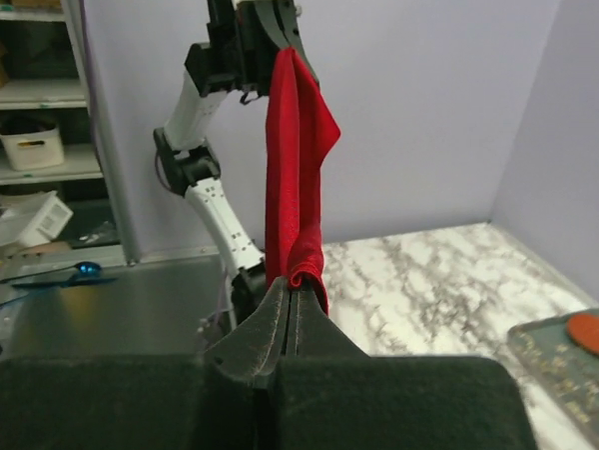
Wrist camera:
Between the spot at (339, 105) and the spot at (26, 160), the more distant from the lens is the spot at (26, 160).
The direct distance between the spot at (49, 146) and the spot at (26, 160) works out to 139 mm.
The range from the camera to the spot at (498, 384) is 31 mm.
Going straight from the spot at (498, 384) to the spot at (339, 105) covers 920 mm.
The straight-line distance between the spot at (522, 326) and the spot at (520, 228) is 387 mm.
The camera's distance to the spot at (522, 326) comes out to 813 mm.
Between the spot at (49, 146) and the spot at (520, 228), the nearer to the camera turns out to be the spot at (520, 228).
Relative to the camera, the spot at (396, 181) sits at a depth of 1058 mm.
